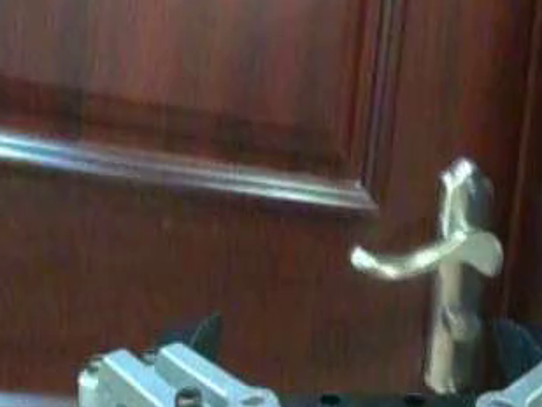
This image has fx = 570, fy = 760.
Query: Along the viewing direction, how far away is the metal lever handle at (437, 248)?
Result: roughly 40.7 cm
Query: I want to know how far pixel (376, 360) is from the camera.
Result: roughly 45.6 cm
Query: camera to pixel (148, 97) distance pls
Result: roughly 41.6 cm
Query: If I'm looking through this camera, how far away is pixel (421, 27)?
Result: roughly 43.0 cm
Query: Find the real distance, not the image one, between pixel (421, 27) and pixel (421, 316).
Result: roughly 17.4 cm
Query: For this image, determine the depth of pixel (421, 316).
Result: roughly 45.5 cm
